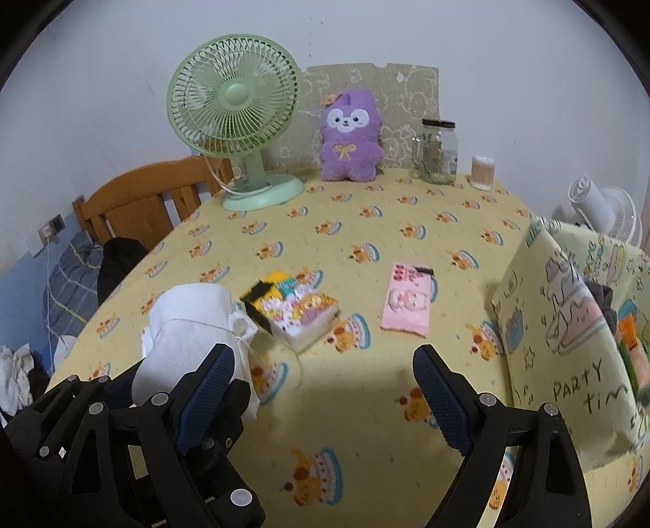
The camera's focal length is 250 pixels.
How far is the green desk fan seen at (236, 118) from where the picture was taken, in cm? A rough figure will do. Just the number. -> 30
How far apart are the purple plush toy seen at (352, 138) and the spot at (213, 136) in real space, point to point, in cm? A rough figure will do. Just the number. -> 27
Determine whether the wooden headboard seen at (142, 195) is located at a distance greater than 100 cm from the camera. Return a boolean. -> false
If you measured straight from the pink flat packet seen at (408, 303) to the spot at (336, 364) with a ruler, what would you get, in cm? A rough figure will do. Just the number. -> 8
